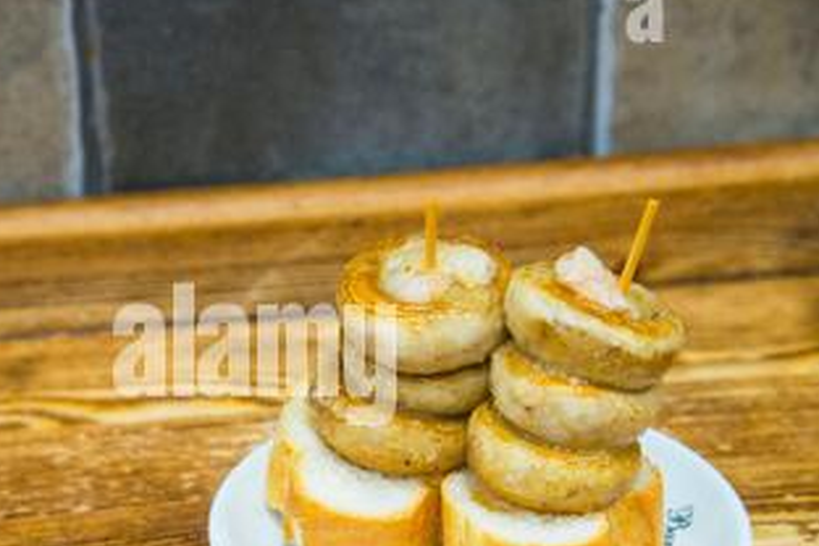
Looking at this photo, what's the depth of the wooden skewer at (639,242)? In millimetres, please. A rough figure will do.
Answer:
Roughly 555 mm.
